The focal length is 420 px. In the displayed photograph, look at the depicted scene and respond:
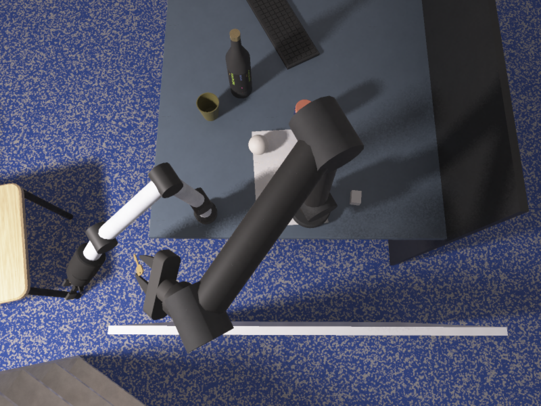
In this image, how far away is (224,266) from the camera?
2.541 ft

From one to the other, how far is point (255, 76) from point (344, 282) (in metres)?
1.02

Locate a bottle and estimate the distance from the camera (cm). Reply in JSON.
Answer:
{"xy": [239, 67], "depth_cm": 128.7}

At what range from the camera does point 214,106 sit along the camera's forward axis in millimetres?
1443

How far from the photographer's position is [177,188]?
0.95 metres

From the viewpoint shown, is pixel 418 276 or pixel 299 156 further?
pixel 418 276

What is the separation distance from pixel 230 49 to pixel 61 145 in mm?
1282

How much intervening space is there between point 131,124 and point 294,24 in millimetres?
1043

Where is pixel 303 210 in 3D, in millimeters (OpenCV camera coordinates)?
(95, 23, 1225)

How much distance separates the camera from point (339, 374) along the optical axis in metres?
1.85

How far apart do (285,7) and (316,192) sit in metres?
0.87

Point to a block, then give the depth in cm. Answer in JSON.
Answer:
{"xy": [355, 197], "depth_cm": 134.9}

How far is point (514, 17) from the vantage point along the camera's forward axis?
233.3 cm

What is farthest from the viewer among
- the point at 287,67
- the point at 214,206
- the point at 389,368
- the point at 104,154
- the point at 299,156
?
the point at 104,154

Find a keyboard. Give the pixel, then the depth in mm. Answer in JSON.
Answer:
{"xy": [284, 31], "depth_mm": 1520}

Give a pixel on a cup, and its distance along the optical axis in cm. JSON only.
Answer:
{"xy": [208, 105], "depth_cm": 144.3}

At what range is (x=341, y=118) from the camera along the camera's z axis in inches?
29.28

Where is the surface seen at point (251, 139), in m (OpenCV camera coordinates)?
(-0.063, -0.208, 1.370)

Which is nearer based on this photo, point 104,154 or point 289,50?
point 289,50

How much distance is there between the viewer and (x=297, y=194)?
757mm

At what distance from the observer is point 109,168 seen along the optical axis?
2.09 metres
